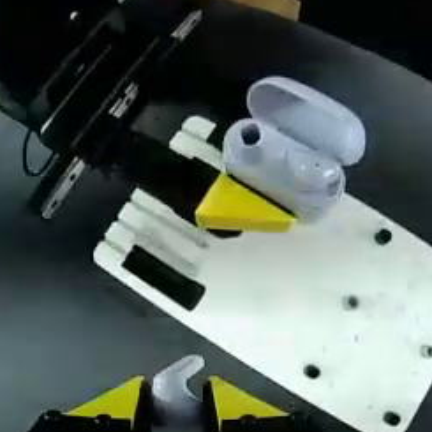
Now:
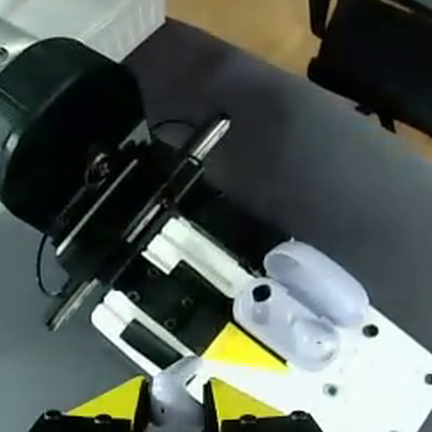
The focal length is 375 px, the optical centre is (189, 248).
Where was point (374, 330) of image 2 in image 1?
[387, 236]
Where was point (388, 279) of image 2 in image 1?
[396, 189]
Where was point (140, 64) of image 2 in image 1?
hidden
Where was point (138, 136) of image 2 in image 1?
[112, 21]
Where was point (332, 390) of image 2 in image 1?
[352, 302]
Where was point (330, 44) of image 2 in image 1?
[309, 4]
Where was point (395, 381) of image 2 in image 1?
[418, 289]
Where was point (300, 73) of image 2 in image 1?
hidden
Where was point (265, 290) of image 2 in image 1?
[254, 131]
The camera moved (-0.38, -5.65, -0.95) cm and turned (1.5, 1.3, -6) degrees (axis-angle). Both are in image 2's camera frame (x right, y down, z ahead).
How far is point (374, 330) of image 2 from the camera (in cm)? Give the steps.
In image 1: (387, 236)
Lens distortion: too large to triangulate
Depth by eye ~ 28.2 cm
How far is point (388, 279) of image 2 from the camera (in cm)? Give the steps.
In image 1: (396, 189)
Lens distortion: too large to triangulate
Depth by eye ~ 30.8 cm
